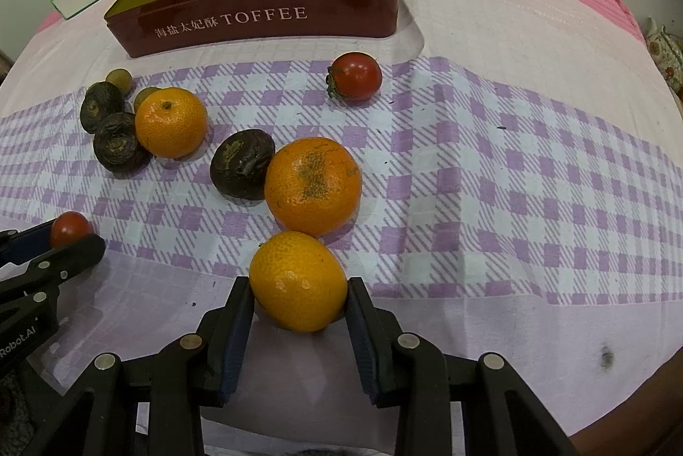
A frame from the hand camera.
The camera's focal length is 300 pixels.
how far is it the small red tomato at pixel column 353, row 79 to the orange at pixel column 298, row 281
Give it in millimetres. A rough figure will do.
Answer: I get 103mm.
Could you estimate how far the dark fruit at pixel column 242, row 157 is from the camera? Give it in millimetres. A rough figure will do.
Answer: Depth: 132mm.
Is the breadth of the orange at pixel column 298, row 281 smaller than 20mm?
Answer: no
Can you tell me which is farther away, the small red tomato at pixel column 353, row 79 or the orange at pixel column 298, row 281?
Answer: The small red tomato is the farther one.
